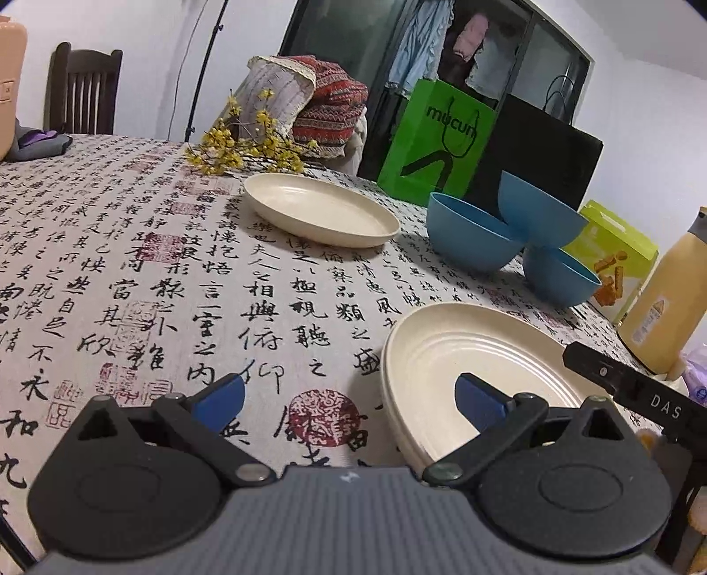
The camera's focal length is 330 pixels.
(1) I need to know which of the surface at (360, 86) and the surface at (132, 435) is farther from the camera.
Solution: Looks like the surface at (360, 86).
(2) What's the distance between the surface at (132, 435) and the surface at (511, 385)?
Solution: About 246 millimetres.
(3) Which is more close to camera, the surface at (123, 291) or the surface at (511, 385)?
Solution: The surface at (123, 291), I think.
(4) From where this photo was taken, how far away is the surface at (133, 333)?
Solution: About 168 millimetres.
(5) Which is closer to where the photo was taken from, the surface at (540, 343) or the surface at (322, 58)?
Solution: That's the surface at (540, 343).
